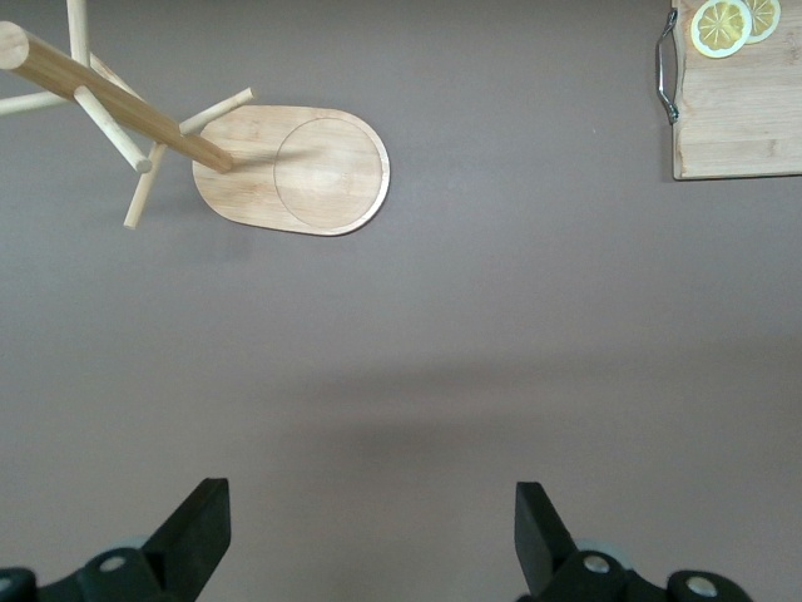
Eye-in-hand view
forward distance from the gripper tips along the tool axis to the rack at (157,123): 0.230 m.
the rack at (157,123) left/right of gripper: Left.
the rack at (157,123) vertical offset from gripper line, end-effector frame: Up by 0.186 m.
